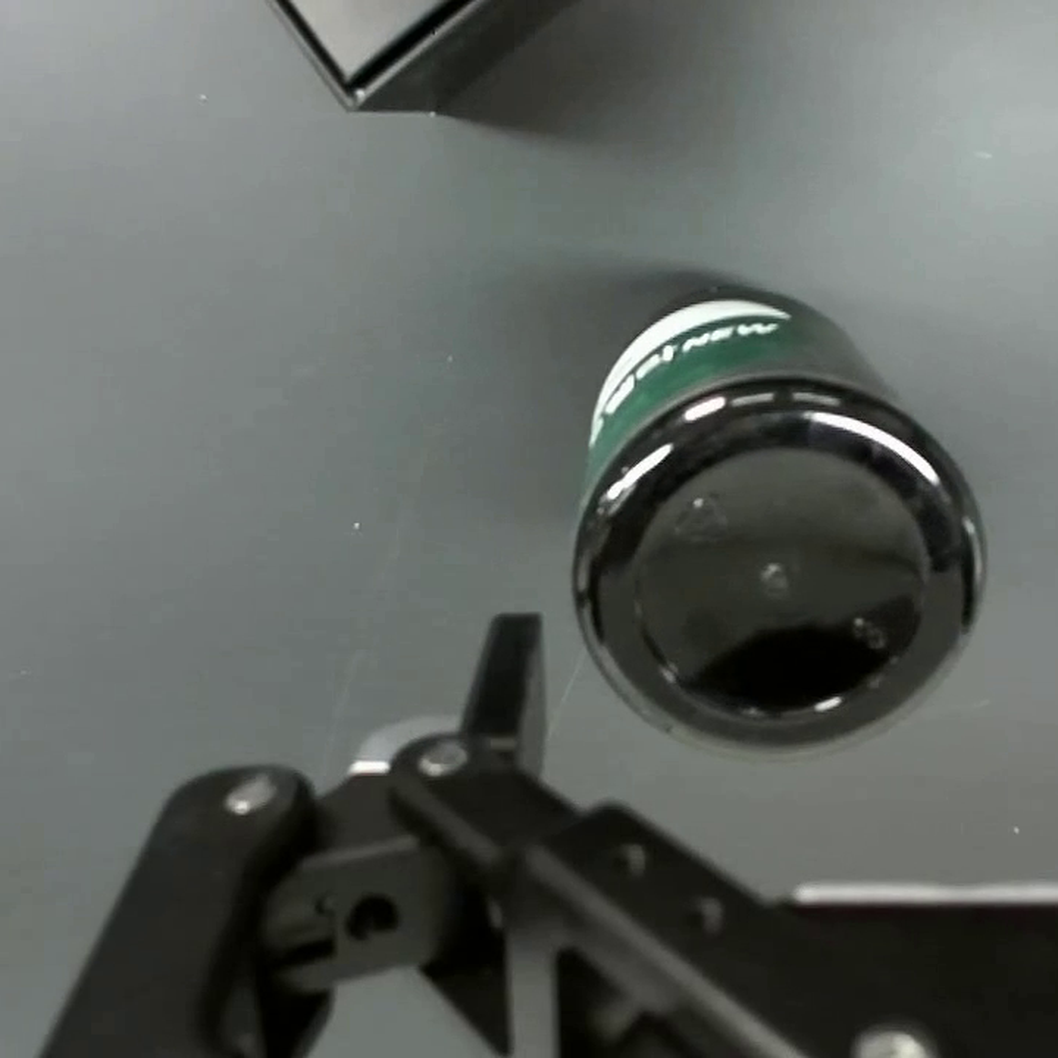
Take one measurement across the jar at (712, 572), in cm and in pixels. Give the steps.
Real span ≈ 6.1 cm
Edges: (604, 667), (899, 409)
Span in pixels = √((899 − 604)² + (667 − 409)²) = 392 px
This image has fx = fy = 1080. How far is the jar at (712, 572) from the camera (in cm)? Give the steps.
Distance from the camera = focal length × real span / span in pixels = 1080 × 6.1 / 392 = 16.8 cm
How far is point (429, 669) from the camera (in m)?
0.302
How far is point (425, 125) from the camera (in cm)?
25.0
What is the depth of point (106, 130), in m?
0.252
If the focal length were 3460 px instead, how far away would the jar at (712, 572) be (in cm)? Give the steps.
Distance from the camera = focal length × real span / span in pixels = 3460 × 6.1 / 392 = 53.8 cm
